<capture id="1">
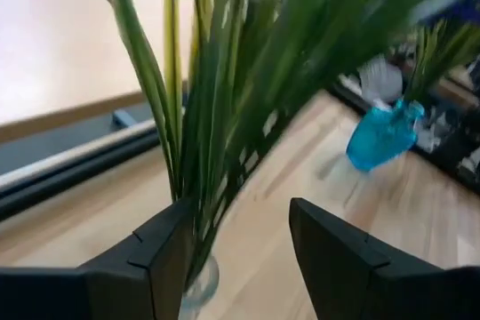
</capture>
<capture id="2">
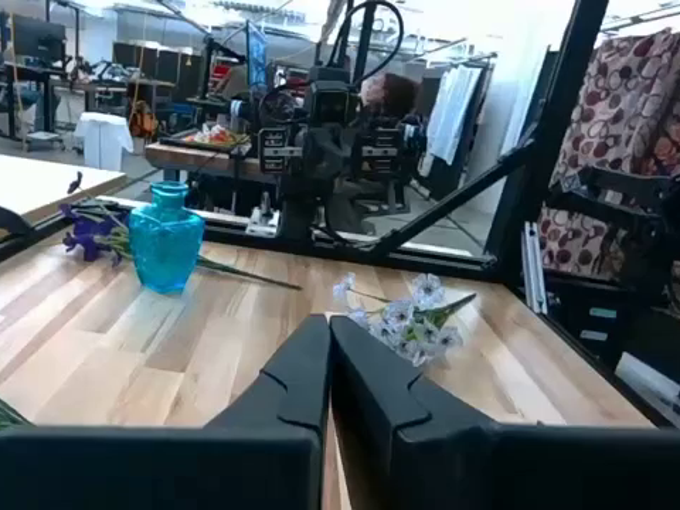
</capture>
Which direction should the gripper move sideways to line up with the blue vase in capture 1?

Right.

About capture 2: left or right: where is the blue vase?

Left.

